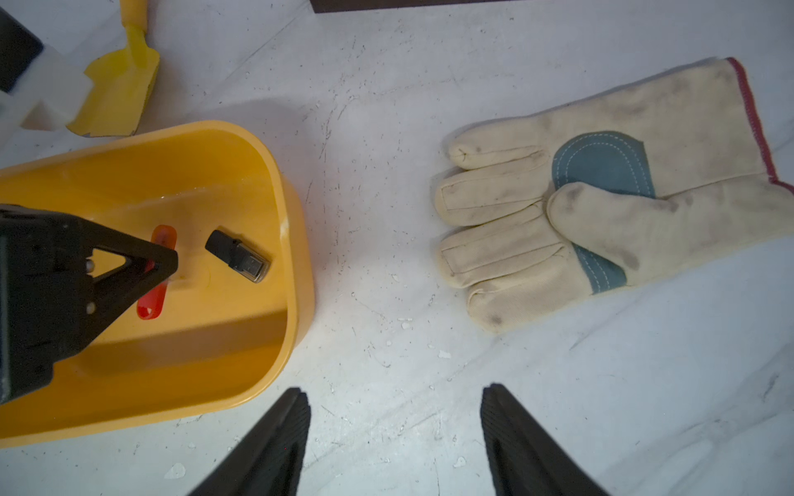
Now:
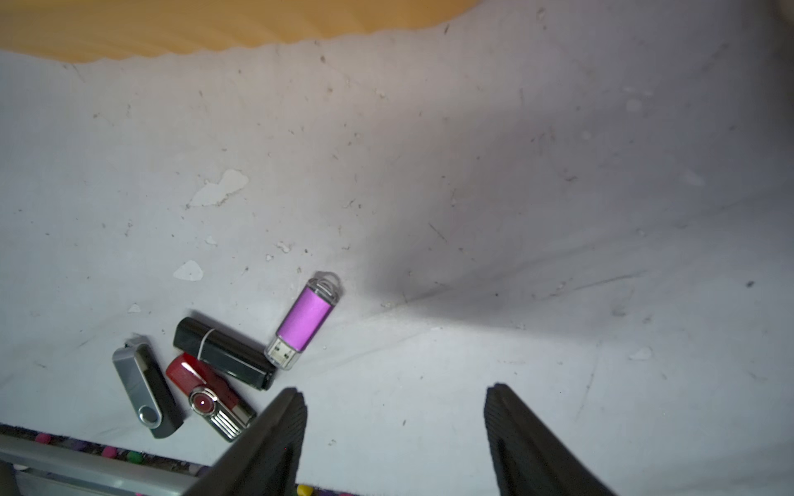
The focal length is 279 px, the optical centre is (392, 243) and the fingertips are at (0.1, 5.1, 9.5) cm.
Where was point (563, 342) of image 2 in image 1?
[414, 465]
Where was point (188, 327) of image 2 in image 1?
out of view
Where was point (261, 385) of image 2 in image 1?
out of view
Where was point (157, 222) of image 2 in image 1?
[156, 439]
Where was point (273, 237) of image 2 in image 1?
[232, 433]
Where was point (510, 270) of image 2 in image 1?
[372, 424]
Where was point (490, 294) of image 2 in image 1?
[365, 443]
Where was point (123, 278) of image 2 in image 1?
[127, 488]
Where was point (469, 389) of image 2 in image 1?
out of view
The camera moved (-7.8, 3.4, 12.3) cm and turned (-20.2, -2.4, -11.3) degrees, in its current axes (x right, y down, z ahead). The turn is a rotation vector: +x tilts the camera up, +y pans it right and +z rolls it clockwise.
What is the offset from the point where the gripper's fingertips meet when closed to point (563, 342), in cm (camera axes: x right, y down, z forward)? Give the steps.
Same point in image 1: (414, 465)
Lens distortion: small
Without the rotation = (414, 465) rotated by (20.2, 2.4, 11.3) degrees = (393, 337)
Disparity in x = 393 - 563 = -170 px
Pixels from centre = 393 - 392 = 1 px
Depth = (focal length · move right - pixels from centre · move ahead) / disparity = (279 · (-7.8) - 1 · 12.3) / (-170) = (-2176.2 - 12.3) / (-170) = -2188.5 / (-170) = 12.9 cm
Right of the camera ≈ 7.9 cm
Down from the camera ≈ 4.3 cm
From the fingertips = (right, down, depth) - fingertips = (7.9, 4.3, 12.9) - (0.1, 5.1, 9.5) = (7.8, -0.8, 3.4) cm
Between the fingers? no
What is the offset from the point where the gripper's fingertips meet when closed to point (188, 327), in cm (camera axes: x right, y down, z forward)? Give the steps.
Same point in image 1: out of view, so can't triangulate
Depth by eye ≈ 15.3 cm
Right of the camera ≈ -11.2 cm
Down from the camera ≈ 4.3 cm
From the fingertips = (right, down, depth) - fingertips = (-11.2, 4.3, 15.3) - (0.1, 5.1, 9.5) = (-11.3, -0.8, 5.8) cm
Between the fingers? no
